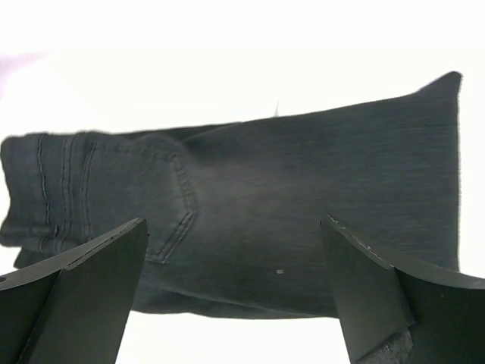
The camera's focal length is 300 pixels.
### How far left or right should I steer the arm to line up with the dark fabric near (233, 197)?
0.4cm to the left.

### Along the gripper's pointing direction, would the dark fabric near (233, 197) lie beyond a 4cm advance?
Yes.

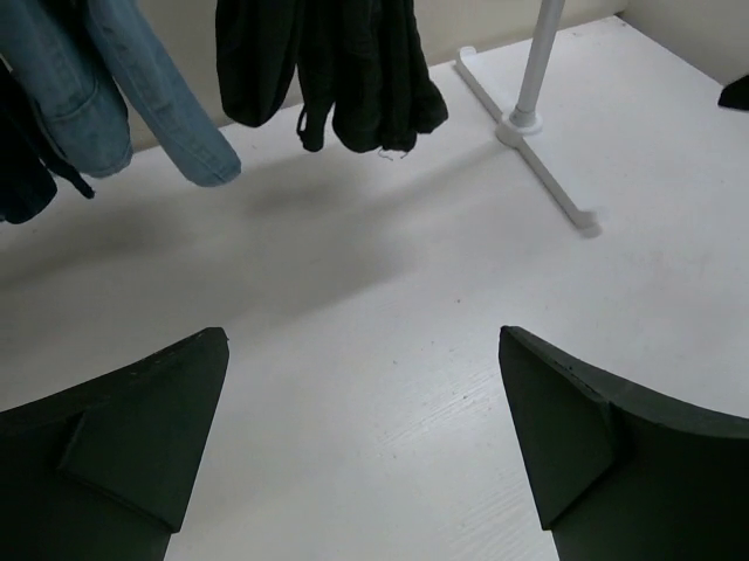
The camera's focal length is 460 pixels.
### How far left or right should I steer the arm to line up with the denim-textured cloth near (134, 53)?
12.9cm to the left.

### Along the gripper's pointing direction, would the dark cloth near (355, 52) lie beyond a 20cm advance?
Yes.

